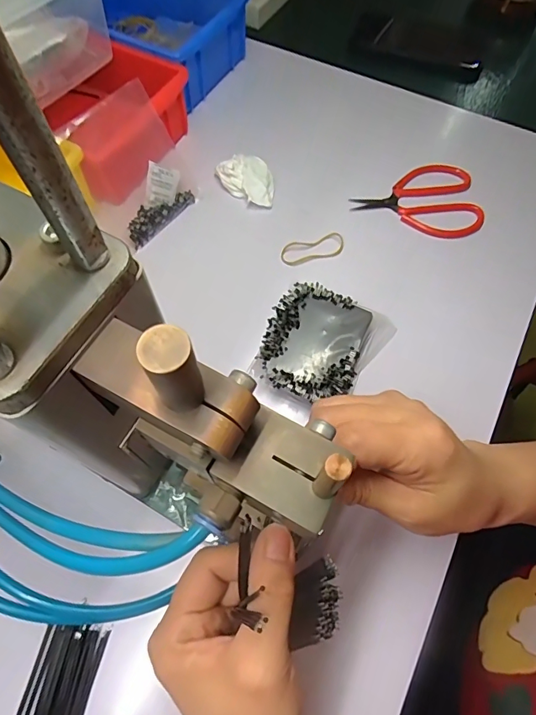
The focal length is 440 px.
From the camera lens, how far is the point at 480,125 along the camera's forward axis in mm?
466

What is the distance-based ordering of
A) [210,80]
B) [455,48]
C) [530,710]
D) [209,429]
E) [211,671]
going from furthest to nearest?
[455,48], [210,80], [530,710], [211,671], [209,429]

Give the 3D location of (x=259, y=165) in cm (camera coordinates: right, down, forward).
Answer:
(-0.7, -17.7, 40.6)

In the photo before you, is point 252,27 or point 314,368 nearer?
point 314,368

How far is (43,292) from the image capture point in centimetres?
13.9

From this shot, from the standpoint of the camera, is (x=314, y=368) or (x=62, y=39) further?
(x=62, y=39)

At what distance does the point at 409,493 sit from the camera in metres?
0.220

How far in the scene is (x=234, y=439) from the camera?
13.7cm

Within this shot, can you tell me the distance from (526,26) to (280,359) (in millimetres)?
643

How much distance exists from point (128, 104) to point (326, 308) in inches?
8.80

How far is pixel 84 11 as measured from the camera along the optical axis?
0.375 metres

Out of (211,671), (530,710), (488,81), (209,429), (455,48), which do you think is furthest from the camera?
(455,48)

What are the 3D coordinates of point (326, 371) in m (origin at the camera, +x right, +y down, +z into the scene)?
(0.042, 0.010, 0.312)

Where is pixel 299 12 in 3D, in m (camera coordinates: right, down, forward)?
(0.043, -0.477, 0.611)

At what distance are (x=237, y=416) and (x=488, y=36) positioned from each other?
733mm

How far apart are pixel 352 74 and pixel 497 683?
57.0 centimetres

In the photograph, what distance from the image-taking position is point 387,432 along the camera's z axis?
0.686 ft

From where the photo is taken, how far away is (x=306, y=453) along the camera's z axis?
15.0 cm

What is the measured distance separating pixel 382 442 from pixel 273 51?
506mm

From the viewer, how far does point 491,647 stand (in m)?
0.324

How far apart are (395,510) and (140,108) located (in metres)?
0.347

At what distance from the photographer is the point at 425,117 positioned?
50.1 cm

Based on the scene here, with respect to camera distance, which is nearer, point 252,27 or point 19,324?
point 19,324
